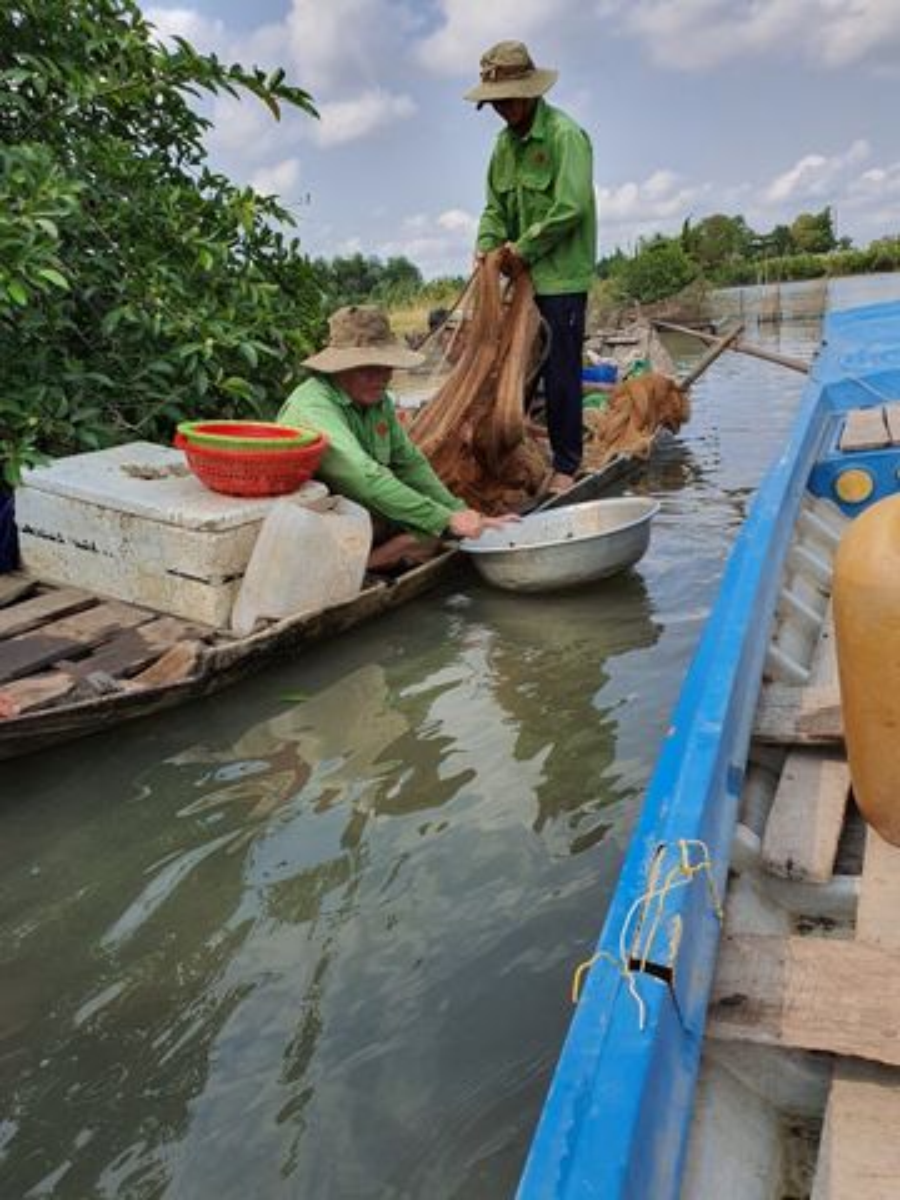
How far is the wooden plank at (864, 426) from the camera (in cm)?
455.1
